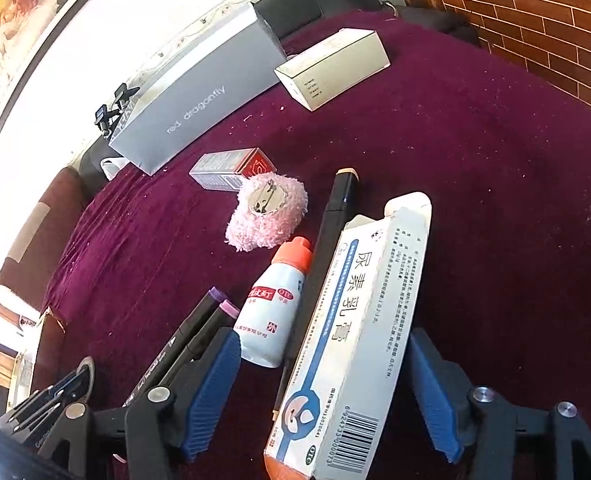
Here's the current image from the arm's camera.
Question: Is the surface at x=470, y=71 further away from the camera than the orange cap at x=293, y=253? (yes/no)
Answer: Yes

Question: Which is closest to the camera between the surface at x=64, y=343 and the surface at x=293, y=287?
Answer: The surface at x=293, y=287

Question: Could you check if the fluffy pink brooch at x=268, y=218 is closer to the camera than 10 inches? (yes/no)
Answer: Yes

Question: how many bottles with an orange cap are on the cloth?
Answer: just one

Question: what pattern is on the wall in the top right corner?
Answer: brick pattern

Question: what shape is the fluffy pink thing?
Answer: roughly round

